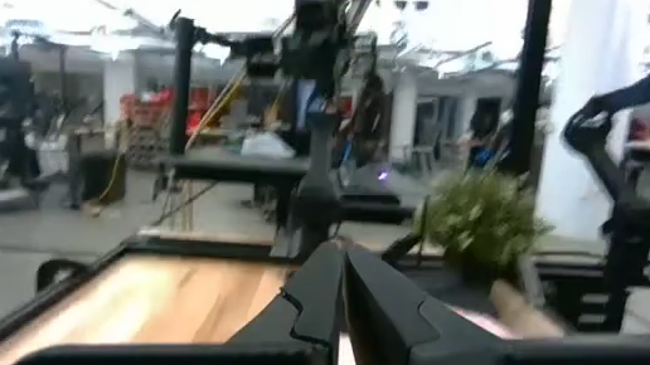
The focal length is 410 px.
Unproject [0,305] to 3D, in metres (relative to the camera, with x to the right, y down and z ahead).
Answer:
(-1.863, 0.705, 2.212)

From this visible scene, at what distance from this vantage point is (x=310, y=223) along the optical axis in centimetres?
77.1

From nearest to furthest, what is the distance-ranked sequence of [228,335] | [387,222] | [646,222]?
1. [228,335]
2. [646,222]
3. [387,222]

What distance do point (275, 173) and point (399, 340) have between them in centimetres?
106.3

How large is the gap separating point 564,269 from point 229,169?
84.0 cm

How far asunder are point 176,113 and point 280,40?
0.72 meters

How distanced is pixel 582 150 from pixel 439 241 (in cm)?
46.2

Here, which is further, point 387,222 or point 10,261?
point 10,261

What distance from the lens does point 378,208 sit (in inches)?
43.15

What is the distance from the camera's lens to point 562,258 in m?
0.91

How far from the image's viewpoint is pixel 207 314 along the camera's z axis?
0.57 m

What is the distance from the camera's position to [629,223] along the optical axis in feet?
2.71

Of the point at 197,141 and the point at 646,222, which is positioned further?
the point at 197,141

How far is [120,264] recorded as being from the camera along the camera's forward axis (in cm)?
71.1

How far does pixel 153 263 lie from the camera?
28.69 inches

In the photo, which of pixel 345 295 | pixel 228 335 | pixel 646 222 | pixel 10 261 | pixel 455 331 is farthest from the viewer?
pixel 10 261

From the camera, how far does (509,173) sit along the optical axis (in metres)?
0.77

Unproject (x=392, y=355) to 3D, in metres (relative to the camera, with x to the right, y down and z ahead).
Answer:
(0.011, 0.027, 0.064)

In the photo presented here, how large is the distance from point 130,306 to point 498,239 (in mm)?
557

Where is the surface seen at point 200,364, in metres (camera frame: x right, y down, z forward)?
(-0.011, 0.015, 0.034)

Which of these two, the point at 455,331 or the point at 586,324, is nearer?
the point at 455,331

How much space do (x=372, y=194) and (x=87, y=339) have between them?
0.81 metres

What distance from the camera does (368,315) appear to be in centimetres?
7.7
